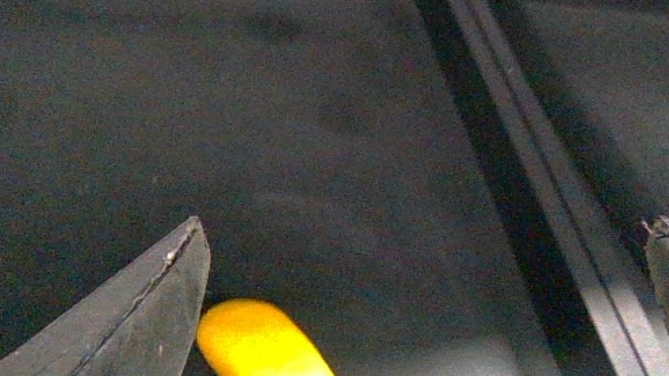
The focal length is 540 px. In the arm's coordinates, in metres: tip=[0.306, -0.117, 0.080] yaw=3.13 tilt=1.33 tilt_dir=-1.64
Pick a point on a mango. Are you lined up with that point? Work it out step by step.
Mango: at (270, 364)
Spot straight below the gripper: below the image
Offset right in the image ≈ -0.003 m
Offset up in the image ≈ 0.079 m
Image right, in the arm's axes = (cos(yaw), sin(yaw)) = (cos(3.13), sin(3.13)) = (-1.000, 0.012)
Image up, in the arm's axes = (-sin(yaw), cos(yaw)) = (-0.012, -1.000)
Move = offset right × image right + offset up × image up = -0.003 × (-1.000, 0.012) + 0.079 × (-0.012, -1.000) = (0.002, -0.079) m
New position = tip + move = (0.306, -0.117) + (0.002, -0.079) = (0.308, -0.196) m
Length of the move = √(0.002² + (-0.079)²) = 0.079 m
Lined up (within 0.02 m)? 0.079 ≥ 0.02, so no
